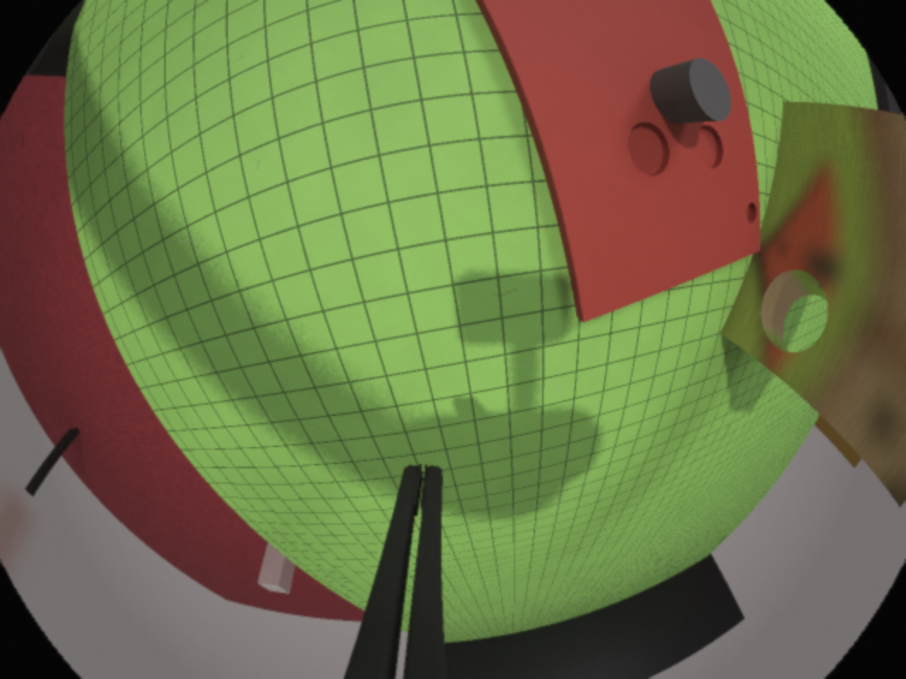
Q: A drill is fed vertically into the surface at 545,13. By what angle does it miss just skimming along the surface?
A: 90°.
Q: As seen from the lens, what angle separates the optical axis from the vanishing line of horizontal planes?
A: 62°.
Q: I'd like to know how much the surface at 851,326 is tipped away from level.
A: 90°.
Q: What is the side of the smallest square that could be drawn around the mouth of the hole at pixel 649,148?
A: 3 cm.
